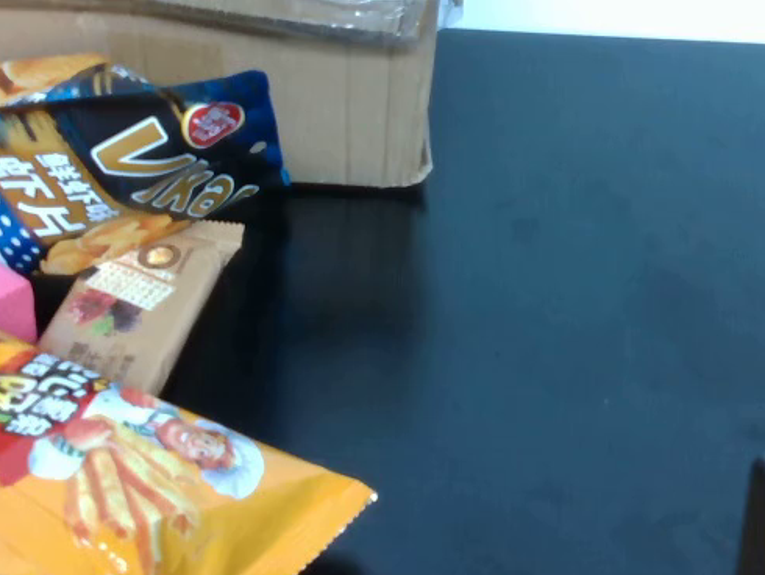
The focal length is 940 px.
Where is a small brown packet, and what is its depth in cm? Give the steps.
Pixel: (138, 303)
Opposite edges: (99, 263), (198, 317)
Size in the image = √((198 − 99)² + (317 − 263)²) = 113 px
True size ≈ 5.0 cm
Depth = focal length × true size ÷ size in the image = 940 × 5.0 ÷ 113 = 41.6 cm
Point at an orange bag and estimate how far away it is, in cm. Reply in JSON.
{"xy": [116, 485], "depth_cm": 27.8}
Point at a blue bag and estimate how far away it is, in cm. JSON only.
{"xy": [131, 178], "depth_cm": 38.8}
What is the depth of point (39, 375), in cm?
31.2
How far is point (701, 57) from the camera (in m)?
0.641
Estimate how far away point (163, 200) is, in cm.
40.4
